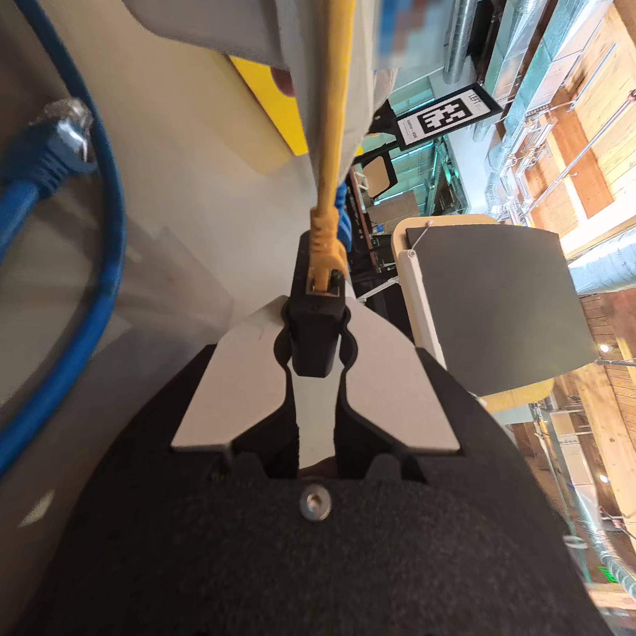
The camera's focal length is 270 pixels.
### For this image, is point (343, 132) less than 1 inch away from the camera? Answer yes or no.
No.

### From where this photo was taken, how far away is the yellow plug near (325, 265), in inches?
3.6

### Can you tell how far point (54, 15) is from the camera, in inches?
3.9

